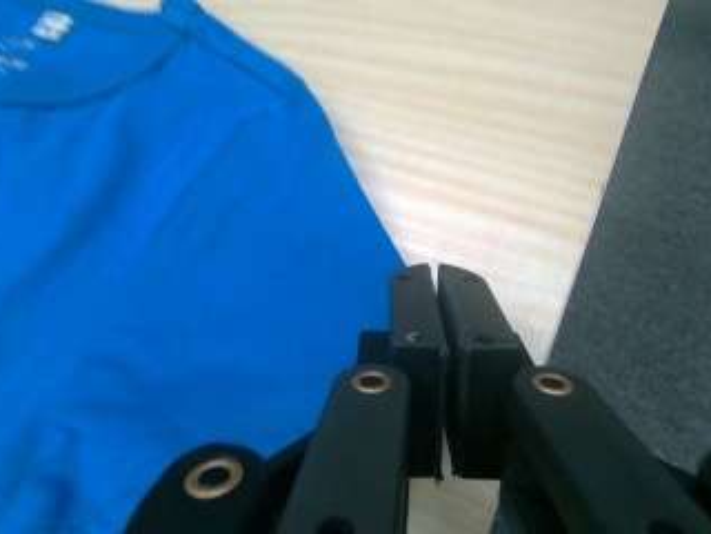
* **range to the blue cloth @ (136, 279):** 139 mm
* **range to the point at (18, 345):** 129 mm
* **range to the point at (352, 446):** 57 mm
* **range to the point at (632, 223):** 912 mm
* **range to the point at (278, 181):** 150 mm
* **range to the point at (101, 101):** 182 mm
